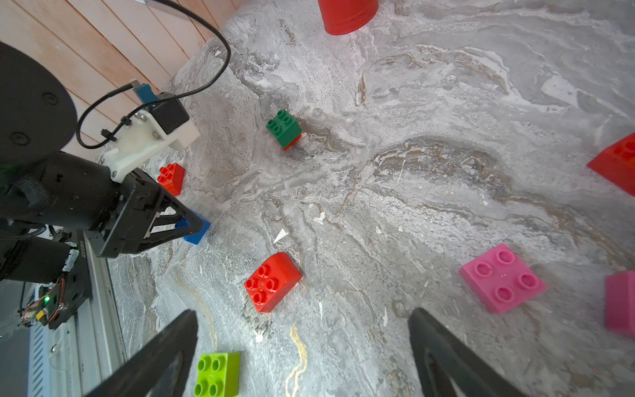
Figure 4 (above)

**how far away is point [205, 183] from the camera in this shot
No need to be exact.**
~0.35 metres

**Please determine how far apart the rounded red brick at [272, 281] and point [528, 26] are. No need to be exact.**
~0.38 metres

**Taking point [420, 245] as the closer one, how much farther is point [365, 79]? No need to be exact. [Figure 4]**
~0.11 metres

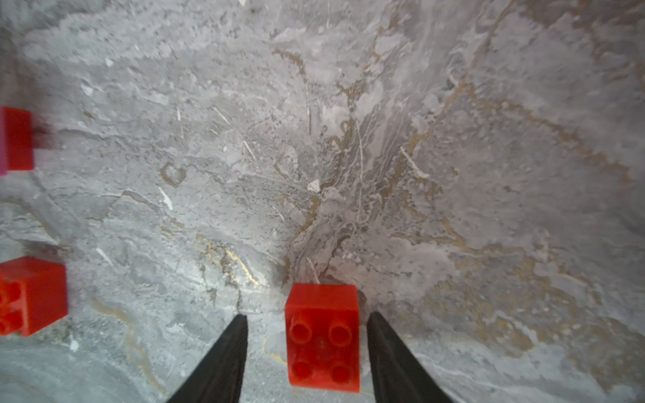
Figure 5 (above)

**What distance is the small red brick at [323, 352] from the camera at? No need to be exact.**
~0.10 metres

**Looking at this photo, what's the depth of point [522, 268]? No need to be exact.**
~0.10 metres

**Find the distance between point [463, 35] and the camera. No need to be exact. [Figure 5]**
~0.09 metres

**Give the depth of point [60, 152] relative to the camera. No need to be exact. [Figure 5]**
~0.13 metres

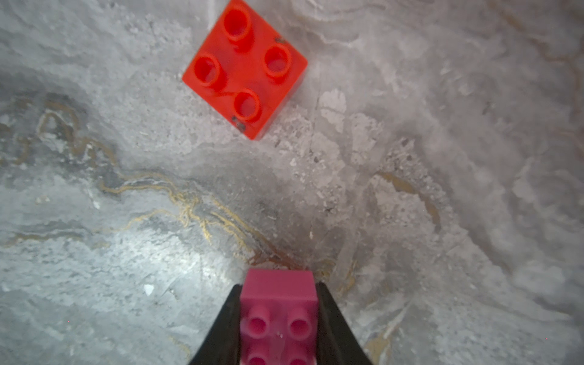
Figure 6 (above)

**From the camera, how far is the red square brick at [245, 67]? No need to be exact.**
~0.07 metres

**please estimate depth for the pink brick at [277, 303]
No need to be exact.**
~0.07 metres

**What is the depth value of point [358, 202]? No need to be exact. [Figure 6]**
~0.10 metres

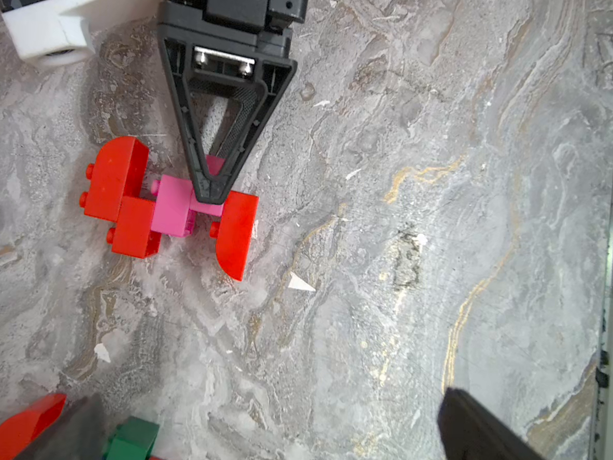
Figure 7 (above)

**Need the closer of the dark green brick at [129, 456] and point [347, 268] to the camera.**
the dark green brick at [129, 456]

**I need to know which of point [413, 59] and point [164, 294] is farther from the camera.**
point [413, 59]

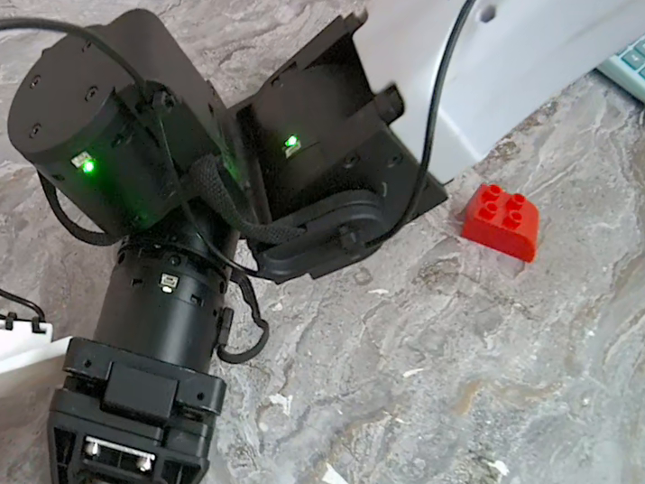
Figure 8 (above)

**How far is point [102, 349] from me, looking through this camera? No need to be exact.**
~0.22 metres

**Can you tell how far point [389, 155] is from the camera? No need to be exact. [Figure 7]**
~0.26 metres

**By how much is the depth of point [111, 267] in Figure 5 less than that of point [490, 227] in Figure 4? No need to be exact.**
0.05 metres

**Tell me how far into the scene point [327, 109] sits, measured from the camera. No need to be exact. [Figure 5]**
~0.11 metres

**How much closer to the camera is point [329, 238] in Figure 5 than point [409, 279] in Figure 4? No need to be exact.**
0.08 metres

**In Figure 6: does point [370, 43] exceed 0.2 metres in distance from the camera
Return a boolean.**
false

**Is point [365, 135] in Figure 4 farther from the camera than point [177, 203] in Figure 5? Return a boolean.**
true

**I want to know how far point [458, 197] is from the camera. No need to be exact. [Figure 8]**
~0.48 metres

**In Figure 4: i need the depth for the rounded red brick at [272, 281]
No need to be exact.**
~0.21 metres

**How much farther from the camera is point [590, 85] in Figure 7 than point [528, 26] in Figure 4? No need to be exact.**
0.06 metres

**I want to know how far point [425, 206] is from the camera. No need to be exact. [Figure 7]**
~0.26 metres

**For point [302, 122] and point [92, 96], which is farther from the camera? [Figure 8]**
point [302, 122]

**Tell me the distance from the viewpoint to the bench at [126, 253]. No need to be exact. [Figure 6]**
~0.10 metres

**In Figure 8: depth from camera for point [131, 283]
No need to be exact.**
~0.24 metres

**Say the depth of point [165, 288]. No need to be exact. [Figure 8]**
~0.24 metres

